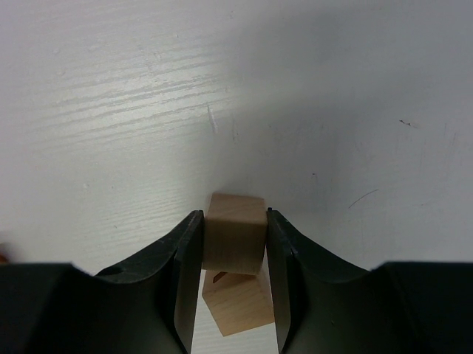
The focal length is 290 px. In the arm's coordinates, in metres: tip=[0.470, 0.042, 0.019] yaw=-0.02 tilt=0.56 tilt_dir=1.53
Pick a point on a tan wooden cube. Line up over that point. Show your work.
Tan wooden cube: pixel (235, 239)
Where the gripper would land: (234, 216)
Error right in the image ≈ 0.000 m
Error up in the image ≈ -0.004 m
Image right, in the arm's axes = (cos(yaw), sin(yaw)) = (cos(-0.02), sin(-0.02)) = (1.000, -0.020)
Image up, in the arm's axes = (-sin(yaw), cos(yaw)) = (0.020, 1.000)
Move = error right × image right + error up × image up = 0.000 × (1.000, -0.020) + (-0.004) × (0.020, 1.000) = (0.000, -0.004) m
Target = tip + move = (0.470, 0.042) + (0.000, -0.004) = (0.470, 0.038) m
Length of the move = √(0.000² + (-0.004)²) = 0.004 m
Lined up before the move (within 0.02 m)? 0.004 < 0.02, so yes
